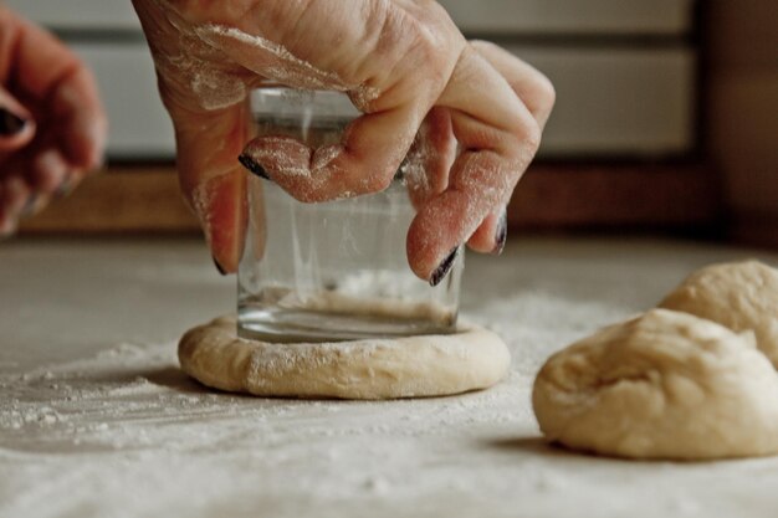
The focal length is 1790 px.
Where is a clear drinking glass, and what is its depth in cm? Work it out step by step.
Pixel: (332, 247)
Edge pixels: (257, 91), (374, 337)
Span in pixels = sqrt((374 - 257)^2 + (337 - 91)^2) = 272 px
Physical span: about 9.3 cm
Distance = focal length * physical span / span in pixels = 1790 * 9.3 / 272 = 61.2 cm
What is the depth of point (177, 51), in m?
0.574
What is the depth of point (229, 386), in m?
0.589
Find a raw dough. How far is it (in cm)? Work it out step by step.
Pixel: (346, 364)
Edge pixels: (179, 359), (507, 367)
Span in pixels = sqrt((507 - 179)^2 + (367 - 359)^2) = 328 px
Physical span: about 10.7 cm
Distance = focal length * physical span / span in pixels = 1790 * 10.7 / 328 = 58.4 cm
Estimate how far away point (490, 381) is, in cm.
60.1
